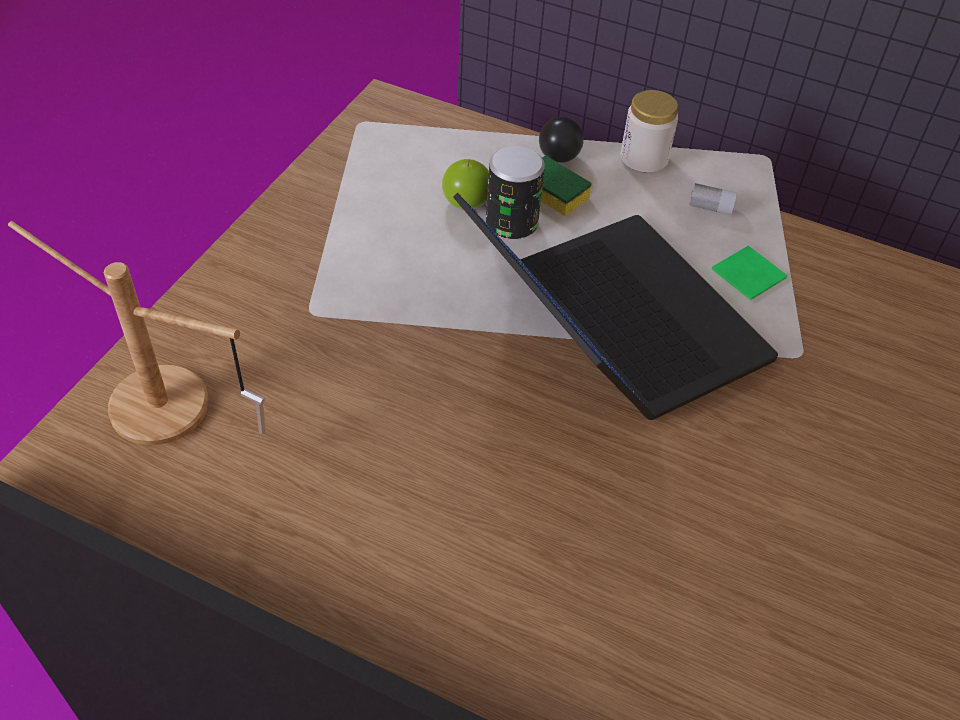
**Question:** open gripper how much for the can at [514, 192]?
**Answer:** For the can at [514, 192], the width is 7 cm.

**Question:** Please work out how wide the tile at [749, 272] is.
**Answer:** The tile at [749, 272] is roughly 7 cm across.

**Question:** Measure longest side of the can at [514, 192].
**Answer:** Taking its longest dimension, the can at [514, 192] measures about 13 cm.

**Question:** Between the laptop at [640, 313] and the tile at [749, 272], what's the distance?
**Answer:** The vector from the laptop at [640, 313] to the tile at [749, 272] has a length of 18 cm.

